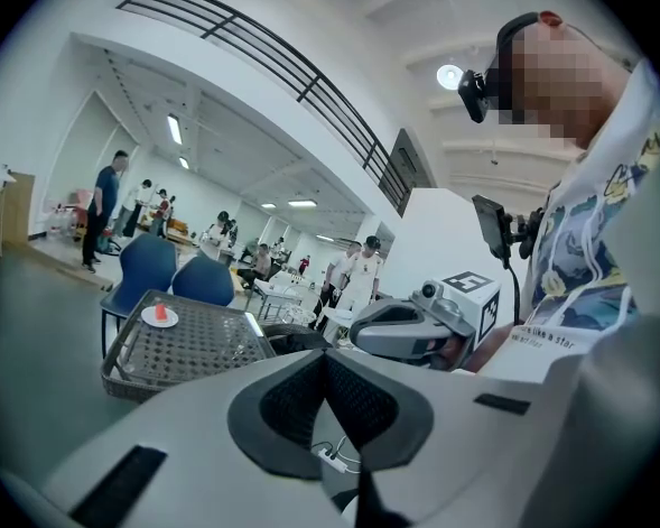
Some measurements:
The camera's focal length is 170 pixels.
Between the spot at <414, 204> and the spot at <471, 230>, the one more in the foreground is the spot at <471, 230>.
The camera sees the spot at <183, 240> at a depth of 14 ft.
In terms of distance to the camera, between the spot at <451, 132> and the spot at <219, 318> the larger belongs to the spot at <451, 132>.
